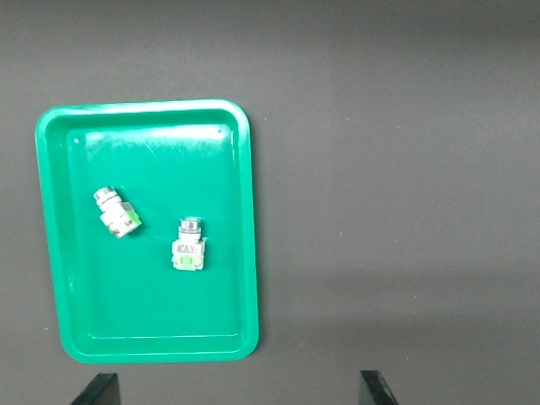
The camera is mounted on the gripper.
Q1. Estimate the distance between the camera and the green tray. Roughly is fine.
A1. 53 cm

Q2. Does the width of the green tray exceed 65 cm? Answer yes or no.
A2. no

